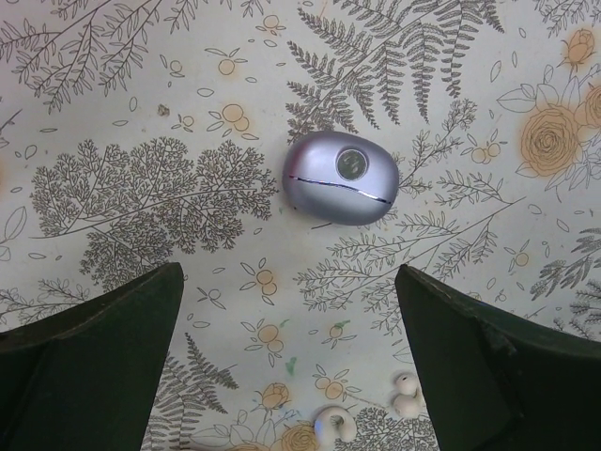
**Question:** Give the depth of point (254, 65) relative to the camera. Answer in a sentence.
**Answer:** The depth of point (254, 65) is 19.9 cm.

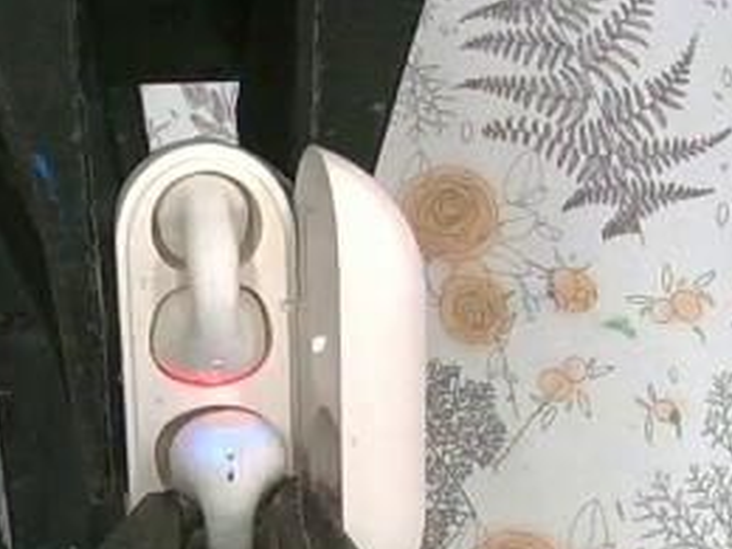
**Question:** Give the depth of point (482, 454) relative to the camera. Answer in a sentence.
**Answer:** The depth of point (482, 454) is 42.3 cm.

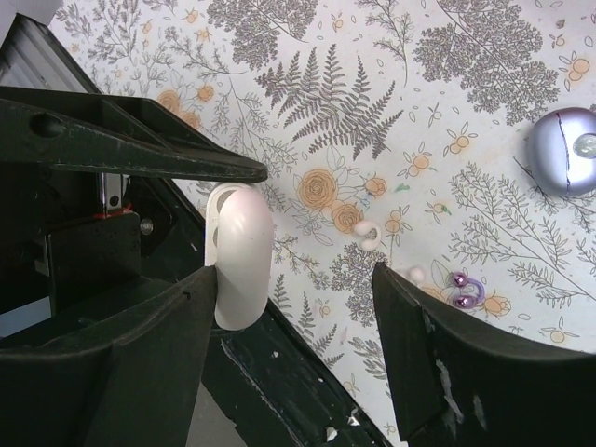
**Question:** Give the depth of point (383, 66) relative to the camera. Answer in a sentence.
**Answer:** The depth of point (383, 66) is 33.2 cm.

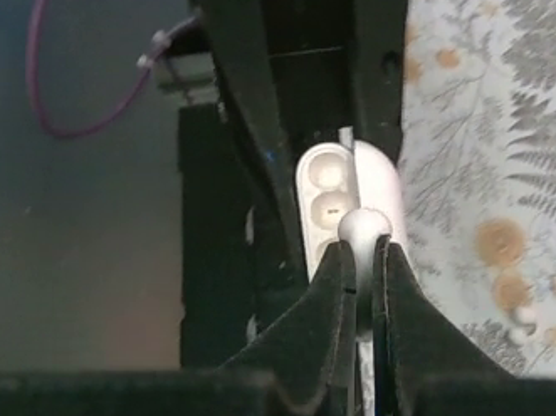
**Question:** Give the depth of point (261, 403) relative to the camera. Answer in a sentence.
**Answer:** The depth of point (261, 403) is 3.7 cm.

